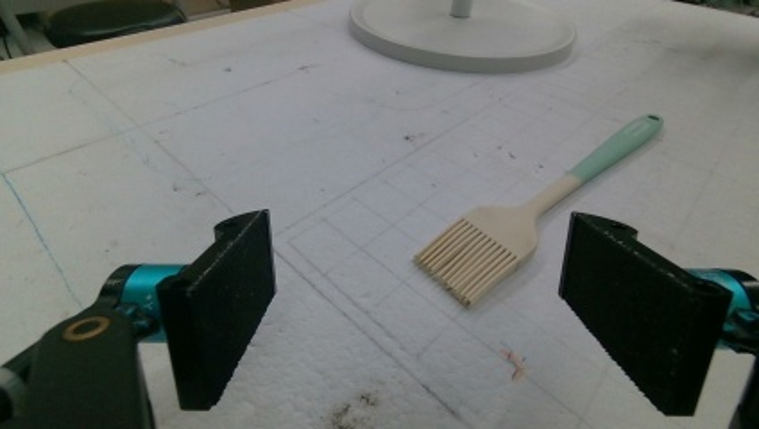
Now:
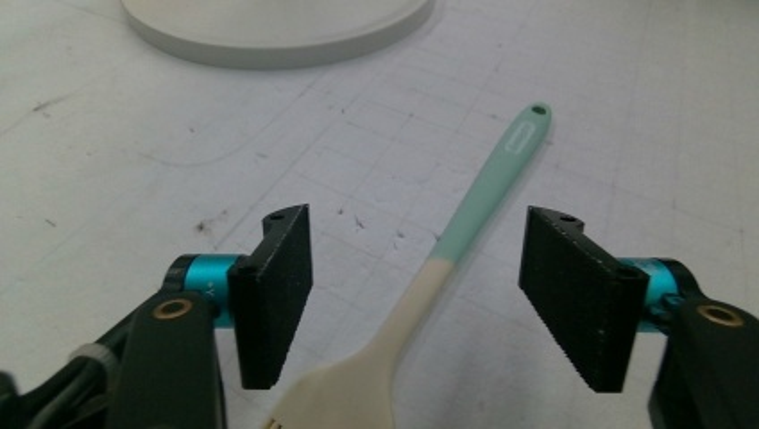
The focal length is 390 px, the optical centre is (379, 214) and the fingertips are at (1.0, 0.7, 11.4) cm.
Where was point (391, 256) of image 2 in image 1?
[534, 174]
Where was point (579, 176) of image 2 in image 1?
[682, 161]
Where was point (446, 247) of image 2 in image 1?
[574, 176]
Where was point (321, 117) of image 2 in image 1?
[485, 99]
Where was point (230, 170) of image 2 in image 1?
[424, 115]
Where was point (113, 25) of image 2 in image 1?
[341, 34]
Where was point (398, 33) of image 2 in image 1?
[543, 63]
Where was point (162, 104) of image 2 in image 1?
[377, 77]
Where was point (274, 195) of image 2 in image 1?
[454, 132]
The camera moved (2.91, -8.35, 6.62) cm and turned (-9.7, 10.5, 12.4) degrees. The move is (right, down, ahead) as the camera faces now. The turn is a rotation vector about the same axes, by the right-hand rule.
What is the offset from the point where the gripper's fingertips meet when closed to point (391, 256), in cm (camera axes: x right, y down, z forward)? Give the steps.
Same point in image 1: (534, 174)
Lens distortion: small
With the camera's turn undone = (534, 174) rotated by (9.7, -10.5, -12.4) degrees = (442, 85)
Disparity in y = 85 - 256 = -171 px
Pixels from centre = 85 - 214 = -129 px
Depth = (focal length * move down - pixels from centre * move ahead) / disparity = (390 * (-8.35) - (-129) * 6.62) / (-171) = (-3256.5 - (-853.98)) / (-171) = -2402.52 / (-171) = 14.0 cm
Right of the camera = (x - centre x) * depth / focal length = (391 - 379) * 14.0 / 390 = 0.4 cm
Down from the camera = (y - centre y) * depth / focal length = (256 - 214) * 14.0 / 390 = 1.5 cm
Offset = (right, down, depth) - fingertips = (0.4, 1.5, 14.0) - (1.0, 0.7, 11.4) = (-0.6, 0.8, 2.6) cm
If I closed now, would that point be between the fingertips? no
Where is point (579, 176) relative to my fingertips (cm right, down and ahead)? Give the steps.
Same point in image 1: (682, 161)
Lens distortion: small
With the camera's turn undone = (682, 161) rotated by (9.7, -10.5, -12.4) degrees = (569, 48)
Disparity in y = 48 - 176 = -128 px
Pixels from centre = 48 - 214 = -166 px
Depth = (focal length * move down - pixels from centre * move ahead) / disparity = (390 * (-8.35) - (-166) * 6.62) / (-128) = (-3256.5 - (-1098.92)) / (-128) = -2157.58 / (-128) = 16.9 cm
Right of the camera = (x - centre x) * depth / focal length = (579 - 379) * 16.9 / 390 = 8.7 cm
Down from the camera = (y - centre y) * depth / focal length = (176 - 214) * 16.9 / 390 = -1.6 cm
Offset = (right, down, depth) - fingertips = (8.7, -1.6, 16.9) - (1.0, 0.7, 11.4) = (7.7, -2.3, 5.5) cm
If I closed now, would that point be between the fingertips? no
